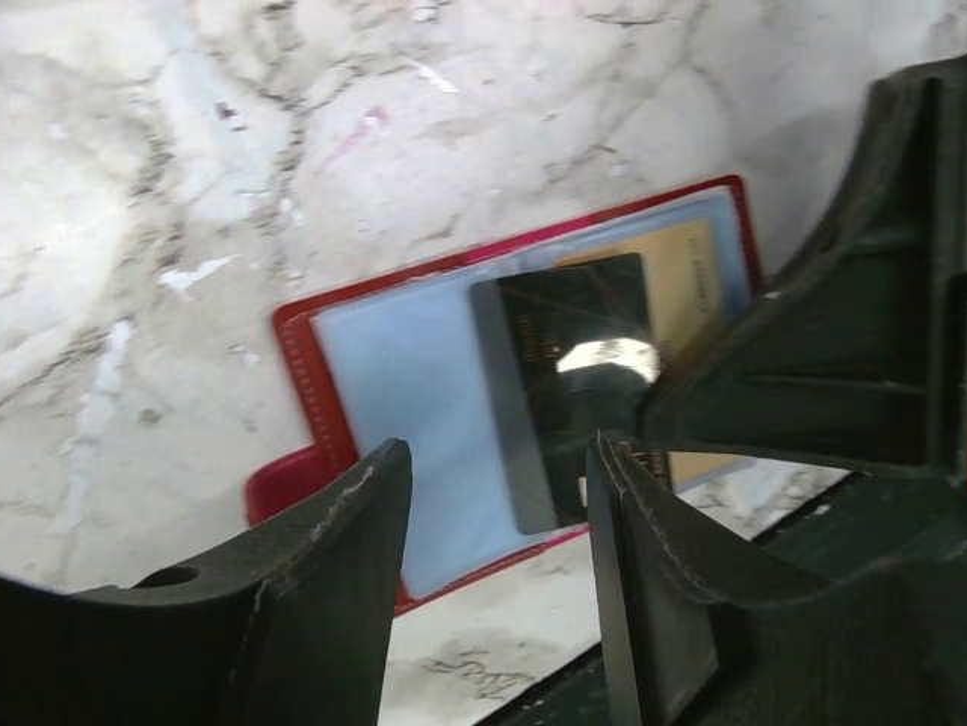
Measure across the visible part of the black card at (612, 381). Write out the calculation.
Physical size ≈ 4.4 cm
Edge pixels: (529, 403), (658, 369)
Size in pixels = √((658 − 529)² + (403 − 369)²) = 133 px
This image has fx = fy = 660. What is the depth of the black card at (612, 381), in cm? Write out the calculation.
Distance from the camera = focal length × physical size ÷ size in pixels = 660 × 4.4 ÷ 133 = 21.8 cm
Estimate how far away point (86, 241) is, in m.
0.17
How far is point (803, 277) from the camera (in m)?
0.17
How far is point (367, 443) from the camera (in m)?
0.19
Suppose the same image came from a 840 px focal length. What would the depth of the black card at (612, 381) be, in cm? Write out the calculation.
Distance from the camera = focal length × physical size ÷ size in pixels = 840 × 4.4 ÷ 133 = 27.8 cm
